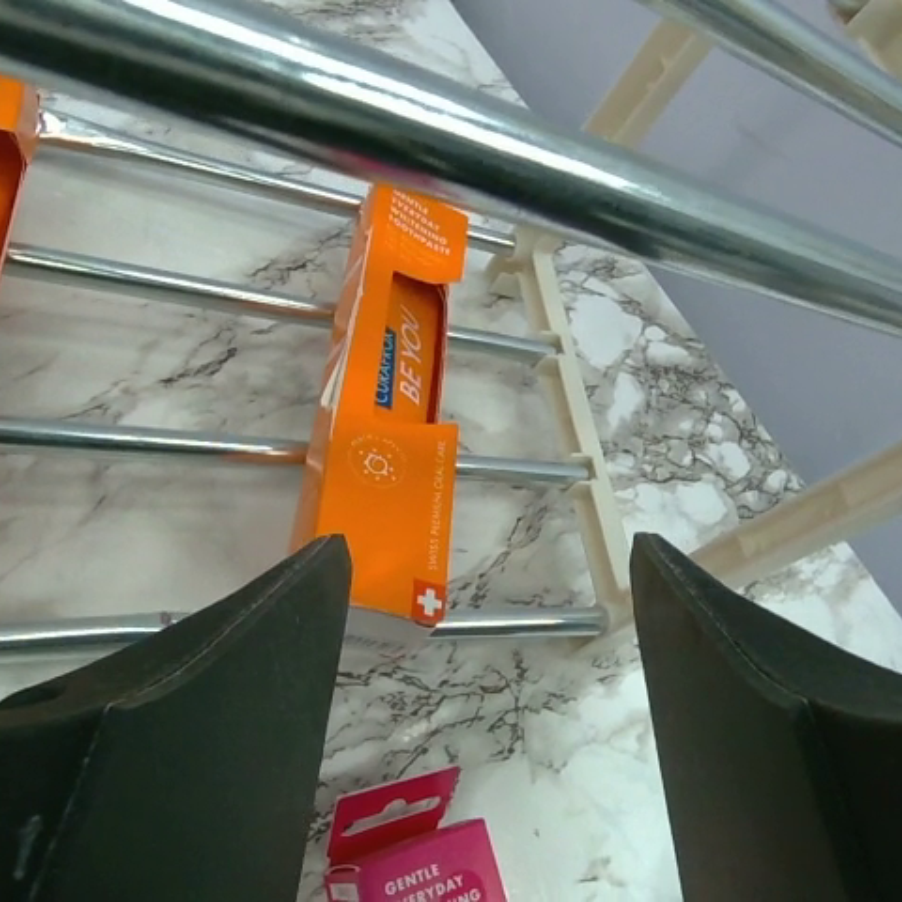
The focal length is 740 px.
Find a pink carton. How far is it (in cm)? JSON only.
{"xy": [389, 846], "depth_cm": 18.9}
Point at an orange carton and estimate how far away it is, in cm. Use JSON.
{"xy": [382, 451], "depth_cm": 19.9}
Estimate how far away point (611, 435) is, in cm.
34.8
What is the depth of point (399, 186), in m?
0.063
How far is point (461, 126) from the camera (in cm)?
6.0
